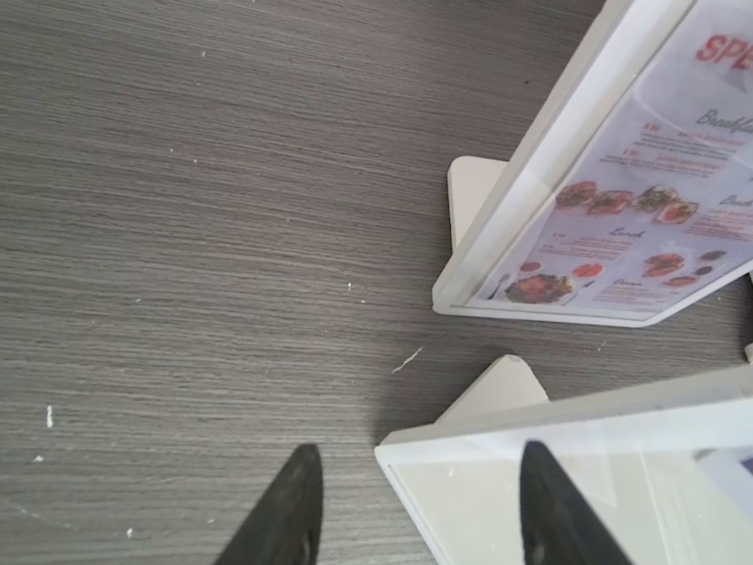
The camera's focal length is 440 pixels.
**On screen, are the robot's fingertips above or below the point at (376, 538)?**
The robot's fingertips appear above the point at (376, 538) in the image.

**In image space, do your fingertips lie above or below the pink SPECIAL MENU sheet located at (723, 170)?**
In the picture, the fingertips are below the pink SPECIAL MENU sheet located at (723, 170).

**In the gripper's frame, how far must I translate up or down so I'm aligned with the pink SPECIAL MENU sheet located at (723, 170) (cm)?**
You'd move 2.5 centimetres up.

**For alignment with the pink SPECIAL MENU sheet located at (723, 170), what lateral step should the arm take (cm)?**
12.6 centimetres right, approximately.

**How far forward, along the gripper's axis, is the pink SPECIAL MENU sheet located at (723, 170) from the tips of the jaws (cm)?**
10.4 centimetres or so.

